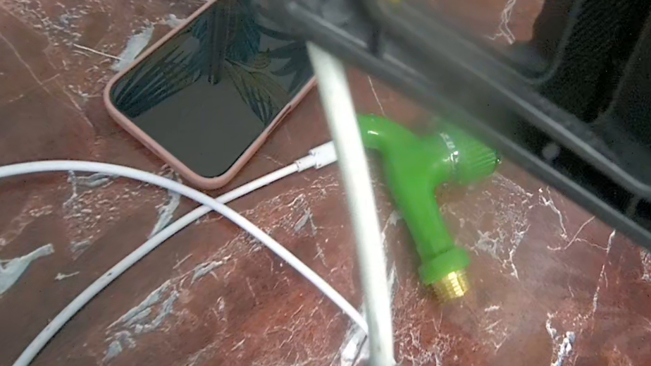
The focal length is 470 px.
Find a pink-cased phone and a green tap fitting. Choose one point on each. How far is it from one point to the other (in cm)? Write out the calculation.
Pink-cased phone: at (209, 96), depth ≈ 25.0 cm
Green tap fitting: at (425, 169), depth ≈ 26.2 cm
Gap across the image ≈ 12.1 cm
Depth gap = 26.2 − 25.0 = 1.2 cm
Distance = √(gap across the image² + depth gap²) = √(12.1² + 1.2²) = 12.2 cm
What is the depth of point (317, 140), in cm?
27.2
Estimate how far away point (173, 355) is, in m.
0.201
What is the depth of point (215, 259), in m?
0.224
